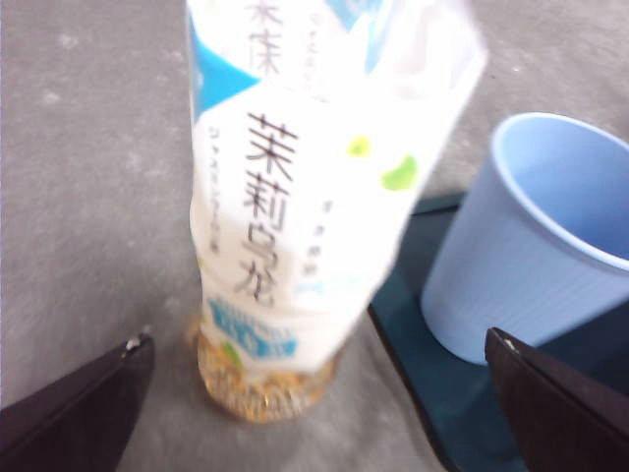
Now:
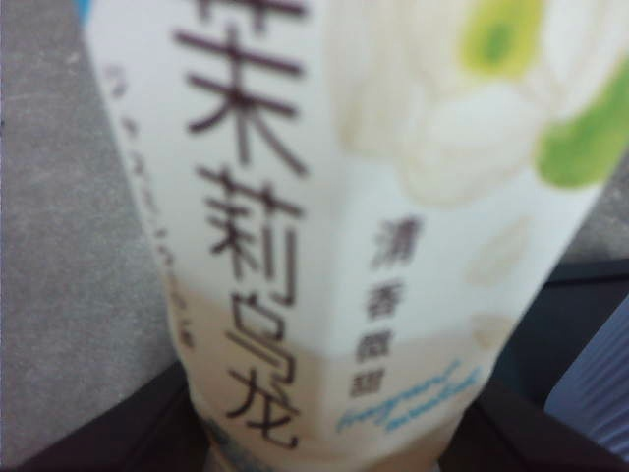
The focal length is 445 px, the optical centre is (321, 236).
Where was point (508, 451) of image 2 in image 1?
on the gripper
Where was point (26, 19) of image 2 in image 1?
out of view
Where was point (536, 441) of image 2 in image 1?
on the gripper
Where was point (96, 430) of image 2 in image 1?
on the gripper
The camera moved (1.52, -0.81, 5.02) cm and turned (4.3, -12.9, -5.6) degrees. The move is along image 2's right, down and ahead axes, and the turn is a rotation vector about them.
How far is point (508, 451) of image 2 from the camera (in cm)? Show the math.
Match in image 1: it moves with the camera, so can't triangulate
Estimated depth ≈ 7.1 cm
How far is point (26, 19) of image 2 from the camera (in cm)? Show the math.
Match in image 1: out of view, so can't triangulate
Estimated depth ≈ 35.9 cm
